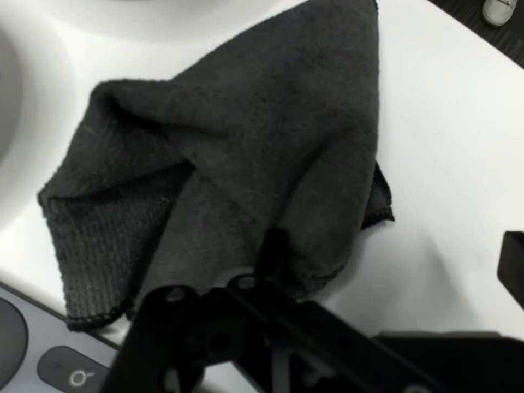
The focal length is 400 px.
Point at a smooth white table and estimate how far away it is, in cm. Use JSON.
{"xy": [454, 98], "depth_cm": 24.5}
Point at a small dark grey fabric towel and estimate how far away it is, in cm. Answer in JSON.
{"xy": [236, 136], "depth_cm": 16.3}
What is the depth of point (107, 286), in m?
0.152
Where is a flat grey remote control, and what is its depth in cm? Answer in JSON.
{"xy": [23, 343], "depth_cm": 14.3}
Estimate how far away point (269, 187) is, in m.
0.168
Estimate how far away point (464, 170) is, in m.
0.228
